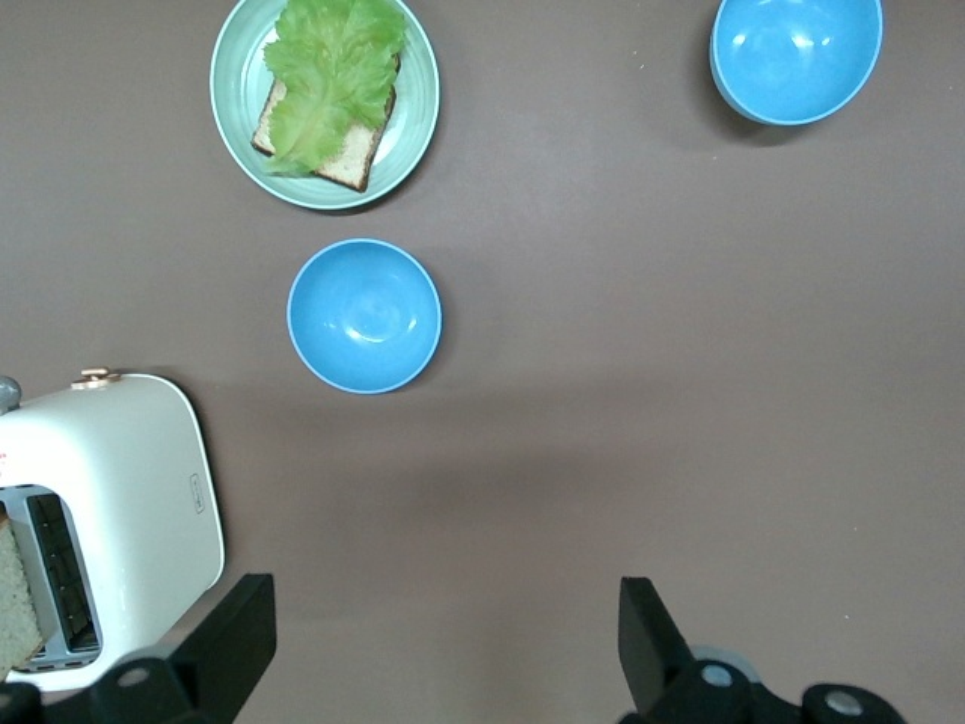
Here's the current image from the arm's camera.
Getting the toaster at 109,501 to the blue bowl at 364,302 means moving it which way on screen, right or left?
right
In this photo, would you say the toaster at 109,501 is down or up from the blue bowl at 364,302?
down
